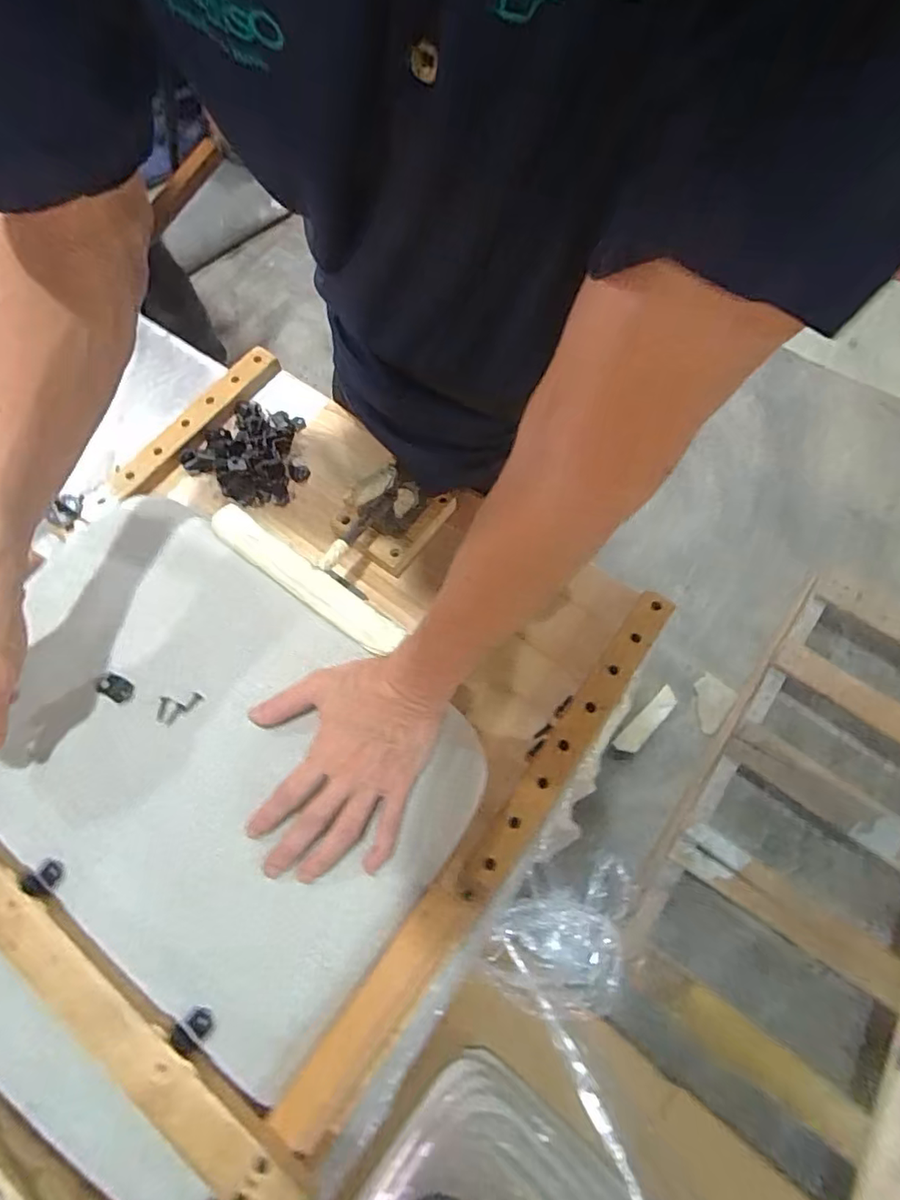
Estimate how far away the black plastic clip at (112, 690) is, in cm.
42.8
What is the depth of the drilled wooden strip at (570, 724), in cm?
46.7
